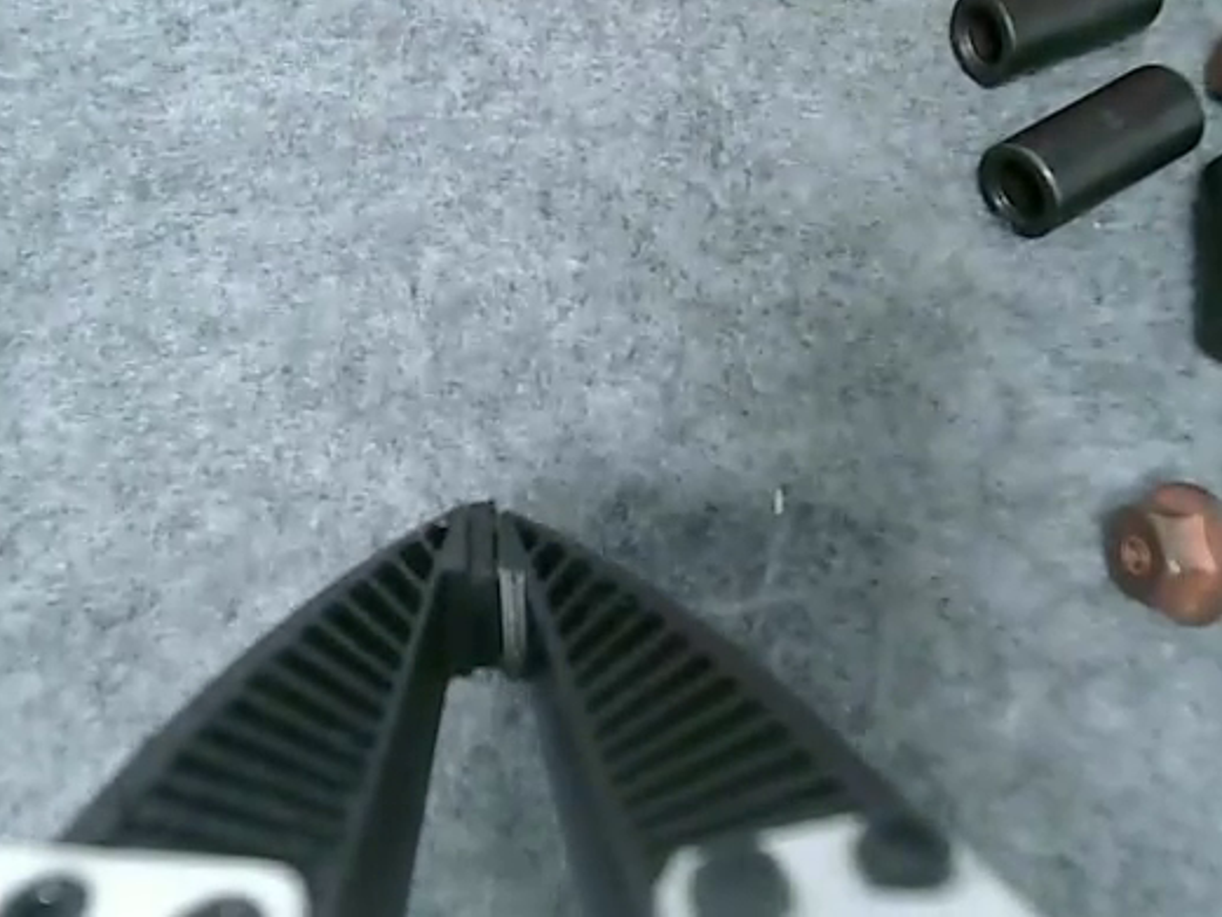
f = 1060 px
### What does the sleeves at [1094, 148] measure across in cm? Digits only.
1.7

